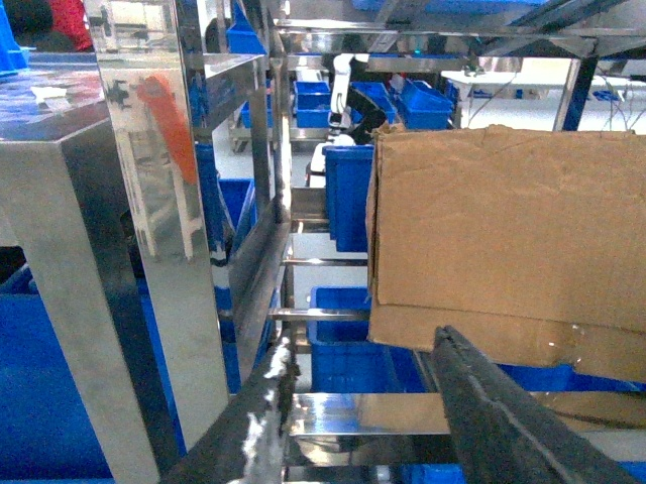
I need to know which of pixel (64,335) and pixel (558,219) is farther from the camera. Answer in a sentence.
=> Comparing pixel (558,219) and pixel (64,335), the more distant object is pixel (558,219).
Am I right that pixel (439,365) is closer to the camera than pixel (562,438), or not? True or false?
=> False.
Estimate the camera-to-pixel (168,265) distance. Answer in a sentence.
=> From where the picture was taken, pixel (168,265) is about 22.5 centimeters away.
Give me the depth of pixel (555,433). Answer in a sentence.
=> The camera is separated from pixel (555,433) by 6.5 centimeters.
